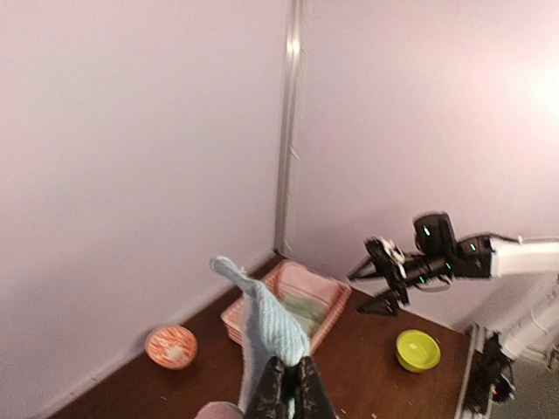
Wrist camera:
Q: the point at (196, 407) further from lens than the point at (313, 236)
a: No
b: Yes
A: a
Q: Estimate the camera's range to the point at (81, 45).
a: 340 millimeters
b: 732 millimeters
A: a
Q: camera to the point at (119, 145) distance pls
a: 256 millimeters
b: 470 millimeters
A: b
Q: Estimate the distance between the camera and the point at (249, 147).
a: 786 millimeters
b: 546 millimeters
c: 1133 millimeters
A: a
